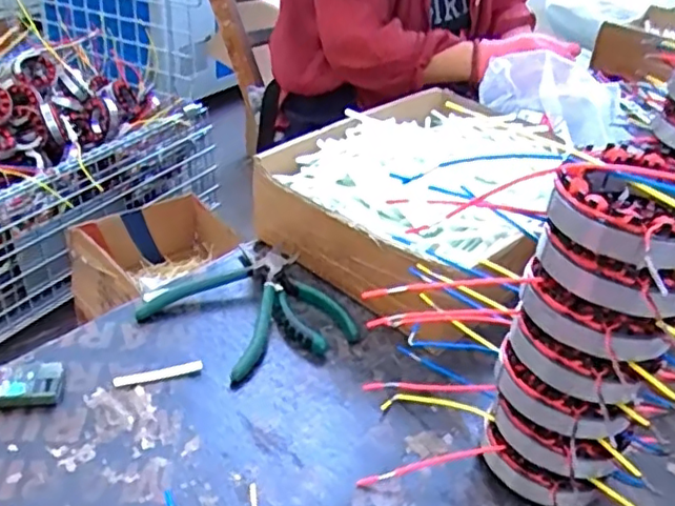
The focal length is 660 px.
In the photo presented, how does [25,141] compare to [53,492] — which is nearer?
[53,492]

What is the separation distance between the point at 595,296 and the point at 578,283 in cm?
1.1

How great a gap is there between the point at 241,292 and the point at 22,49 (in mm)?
1049

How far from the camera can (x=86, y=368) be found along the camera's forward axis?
1.661ft

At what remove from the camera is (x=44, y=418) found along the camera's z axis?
18.45 inches

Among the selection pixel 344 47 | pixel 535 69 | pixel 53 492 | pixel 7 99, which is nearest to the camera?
pixel 53 492

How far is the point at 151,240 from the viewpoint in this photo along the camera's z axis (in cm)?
124.3

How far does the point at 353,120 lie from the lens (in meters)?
0.697

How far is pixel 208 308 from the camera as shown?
58.9 centimetres

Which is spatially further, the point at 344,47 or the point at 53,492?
the point at 344,47

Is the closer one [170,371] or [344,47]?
[170,371]

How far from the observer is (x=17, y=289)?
3.825ft

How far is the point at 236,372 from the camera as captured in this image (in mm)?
510

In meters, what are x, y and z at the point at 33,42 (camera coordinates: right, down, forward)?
(-0.644, -0.445, 1.371)

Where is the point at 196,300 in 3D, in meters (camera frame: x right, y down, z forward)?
(-0.126, 0.042, 0.585)

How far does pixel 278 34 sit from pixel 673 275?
3.022 ft

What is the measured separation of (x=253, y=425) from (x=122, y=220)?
79.8 centimetres

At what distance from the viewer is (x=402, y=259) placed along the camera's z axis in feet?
1.758

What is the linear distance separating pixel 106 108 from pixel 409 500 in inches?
41.54

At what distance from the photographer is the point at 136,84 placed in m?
1.472

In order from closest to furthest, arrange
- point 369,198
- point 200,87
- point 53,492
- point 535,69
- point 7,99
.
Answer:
point 53,492, point 369,198, point 535,69, point 7,99, point 200,87

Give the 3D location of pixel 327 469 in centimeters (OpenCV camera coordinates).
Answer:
(-0.7, 14.9, 46.0)

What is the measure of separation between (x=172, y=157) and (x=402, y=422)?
3.435 feet
